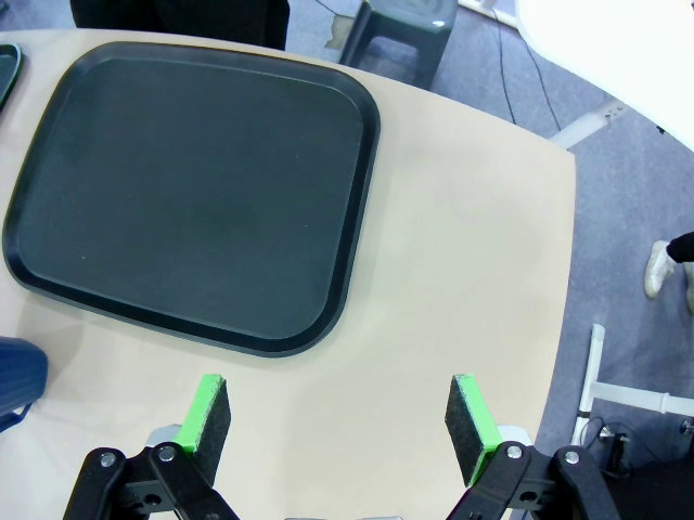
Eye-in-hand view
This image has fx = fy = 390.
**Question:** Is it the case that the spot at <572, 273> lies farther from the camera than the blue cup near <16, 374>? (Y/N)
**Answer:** Y

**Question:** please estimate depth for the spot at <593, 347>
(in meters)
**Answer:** 1.301 m

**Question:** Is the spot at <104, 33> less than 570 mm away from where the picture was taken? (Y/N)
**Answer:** Y

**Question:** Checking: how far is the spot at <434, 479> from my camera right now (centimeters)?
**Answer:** 32.7 cm

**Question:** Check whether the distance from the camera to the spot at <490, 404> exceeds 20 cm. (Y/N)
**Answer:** Y

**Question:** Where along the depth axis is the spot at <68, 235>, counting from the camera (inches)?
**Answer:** 11.8 in

